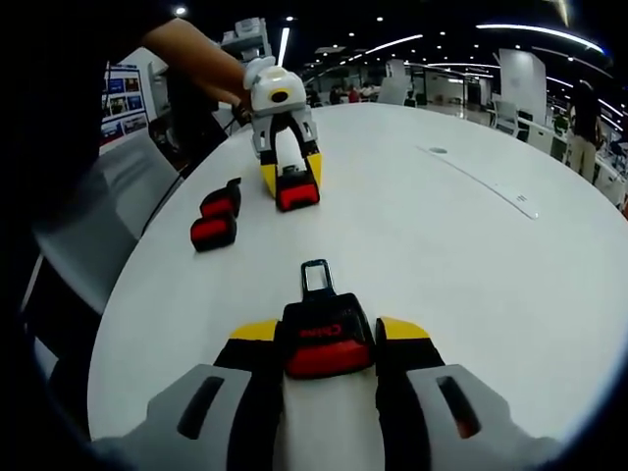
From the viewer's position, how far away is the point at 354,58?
15.411ft

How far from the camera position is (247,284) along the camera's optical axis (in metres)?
0.17

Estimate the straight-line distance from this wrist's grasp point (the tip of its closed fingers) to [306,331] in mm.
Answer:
31

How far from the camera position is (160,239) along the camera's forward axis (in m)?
0.25

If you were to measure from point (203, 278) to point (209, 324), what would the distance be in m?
0.06

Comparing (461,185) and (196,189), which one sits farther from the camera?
(196,189)

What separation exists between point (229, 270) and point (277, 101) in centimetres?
21.9

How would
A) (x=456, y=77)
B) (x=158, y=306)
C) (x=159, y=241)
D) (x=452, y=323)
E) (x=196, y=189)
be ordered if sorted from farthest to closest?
(x=456, y=77)
(x=196, y=189)
(x=159, y=241)
(x=158, y=306)
(x=452, y=323)

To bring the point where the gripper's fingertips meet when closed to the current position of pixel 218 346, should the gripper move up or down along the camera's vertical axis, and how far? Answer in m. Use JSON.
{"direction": "down", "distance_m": 0.023}

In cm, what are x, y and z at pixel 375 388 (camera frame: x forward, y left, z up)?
(8.9, -3.1, -8.8)

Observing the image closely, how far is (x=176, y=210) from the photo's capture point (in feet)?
1.08

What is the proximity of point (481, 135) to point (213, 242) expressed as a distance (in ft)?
2.68

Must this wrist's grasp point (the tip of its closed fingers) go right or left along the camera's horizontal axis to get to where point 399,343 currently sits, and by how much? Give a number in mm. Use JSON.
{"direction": "right", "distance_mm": 31}

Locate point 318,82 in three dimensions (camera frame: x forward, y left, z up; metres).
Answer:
(5.091, 0.064, 4.438)

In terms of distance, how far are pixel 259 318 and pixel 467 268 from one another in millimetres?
172

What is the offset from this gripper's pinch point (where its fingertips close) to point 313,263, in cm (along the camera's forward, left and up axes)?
(4.5, 1.0, 3.5)

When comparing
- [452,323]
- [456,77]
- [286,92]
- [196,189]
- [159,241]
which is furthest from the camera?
[456,77]

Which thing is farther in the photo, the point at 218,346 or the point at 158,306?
the point at 158,306

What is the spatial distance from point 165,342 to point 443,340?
21.1 cm

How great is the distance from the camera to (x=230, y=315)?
0.465 ft

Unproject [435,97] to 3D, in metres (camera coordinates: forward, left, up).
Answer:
(4.561, -3.432, 3.985)

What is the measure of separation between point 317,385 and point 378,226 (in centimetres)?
15.6

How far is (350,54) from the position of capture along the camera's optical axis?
4.62 meters

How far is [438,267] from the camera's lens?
149 millimetres

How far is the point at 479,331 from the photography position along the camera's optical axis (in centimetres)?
9.7

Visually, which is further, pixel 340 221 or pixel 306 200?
pixel 306 200

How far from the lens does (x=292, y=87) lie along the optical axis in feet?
0.72
